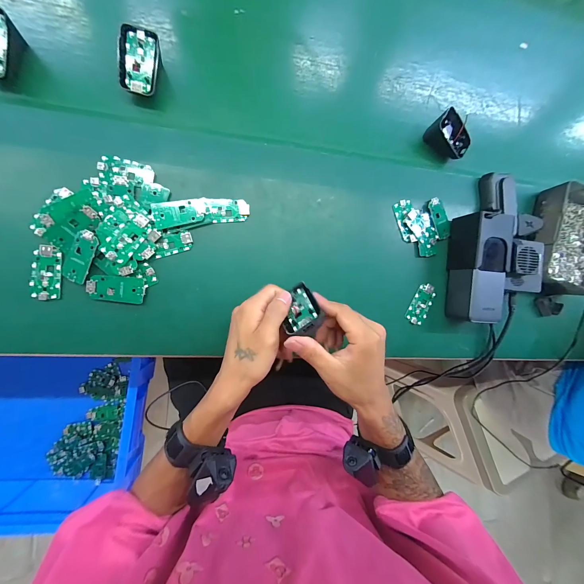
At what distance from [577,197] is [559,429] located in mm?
470

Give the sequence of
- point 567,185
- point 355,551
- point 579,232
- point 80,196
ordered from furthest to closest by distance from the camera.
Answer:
point 579,232 → point 567,185 → point 80,196 → point 355,551

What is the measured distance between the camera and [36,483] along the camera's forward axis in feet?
2.032

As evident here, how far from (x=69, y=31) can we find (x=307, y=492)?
0.682 meters

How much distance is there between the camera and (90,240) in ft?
1.021

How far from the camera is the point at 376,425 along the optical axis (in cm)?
29.1

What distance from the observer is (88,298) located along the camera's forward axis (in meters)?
0.321

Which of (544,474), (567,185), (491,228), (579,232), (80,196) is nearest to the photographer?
(80,196)

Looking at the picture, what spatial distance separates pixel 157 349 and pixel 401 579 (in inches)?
13.56

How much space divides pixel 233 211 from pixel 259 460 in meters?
0.358

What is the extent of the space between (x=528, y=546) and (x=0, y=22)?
2.469 m

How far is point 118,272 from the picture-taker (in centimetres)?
32.1

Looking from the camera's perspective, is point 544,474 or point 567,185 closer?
point 567,185

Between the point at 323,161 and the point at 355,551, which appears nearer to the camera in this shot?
the point at 355,551

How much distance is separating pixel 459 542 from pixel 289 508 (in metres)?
0.198

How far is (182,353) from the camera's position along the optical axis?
1.130 ft

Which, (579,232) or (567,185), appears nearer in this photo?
(567,185)

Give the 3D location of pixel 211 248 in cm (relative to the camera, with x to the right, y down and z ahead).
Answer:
(-10.9, -5.8, 35.0)

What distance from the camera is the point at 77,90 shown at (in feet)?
1.137

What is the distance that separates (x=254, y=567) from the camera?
236 mm

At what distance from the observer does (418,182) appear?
405mm

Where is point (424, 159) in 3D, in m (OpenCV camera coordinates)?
(0.218, -0.218, 0.429)

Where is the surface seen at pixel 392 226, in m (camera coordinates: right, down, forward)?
(0.153, -0.100, 0.397)
